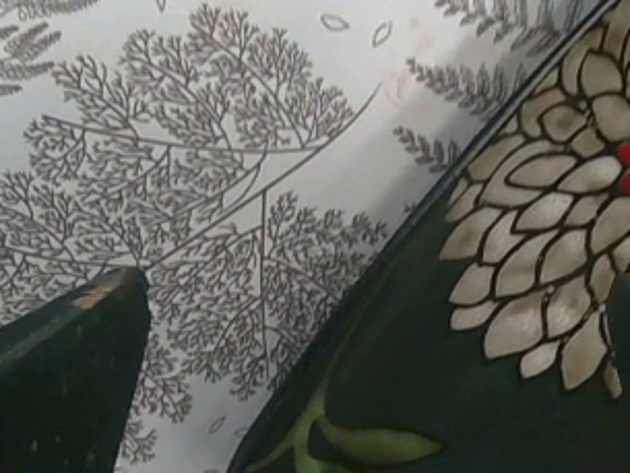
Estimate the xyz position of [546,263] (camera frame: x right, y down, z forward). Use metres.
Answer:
(0.062, 0.007, 0.213)

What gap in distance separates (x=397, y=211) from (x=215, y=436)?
0.079 m

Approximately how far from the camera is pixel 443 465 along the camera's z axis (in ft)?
0.739

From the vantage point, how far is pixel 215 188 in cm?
20.5

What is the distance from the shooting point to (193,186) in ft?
0.670

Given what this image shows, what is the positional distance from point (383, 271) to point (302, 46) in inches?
2.30

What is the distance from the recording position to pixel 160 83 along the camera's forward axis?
0.196 m

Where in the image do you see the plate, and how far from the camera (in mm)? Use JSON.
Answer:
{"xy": [567, 228], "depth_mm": 211}

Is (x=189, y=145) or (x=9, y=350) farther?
(x=189, y=145)

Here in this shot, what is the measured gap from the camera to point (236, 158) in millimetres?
204

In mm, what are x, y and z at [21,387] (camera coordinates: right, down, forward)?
(-35, 18, 103)

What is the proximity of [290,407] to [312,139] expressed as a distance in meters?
0.066

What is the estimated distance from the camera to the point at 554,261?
21.3 centimetres

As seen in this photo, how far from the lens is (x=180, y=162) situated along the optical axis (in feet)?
0.663

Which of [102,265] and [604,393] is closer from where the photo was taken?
[102,265]

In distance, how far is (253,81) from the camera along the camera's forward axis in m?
0.198

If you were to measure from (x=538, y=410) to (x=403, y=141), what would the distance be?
0.086 meters

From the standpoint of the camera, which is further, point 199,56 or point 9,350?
point 199,56
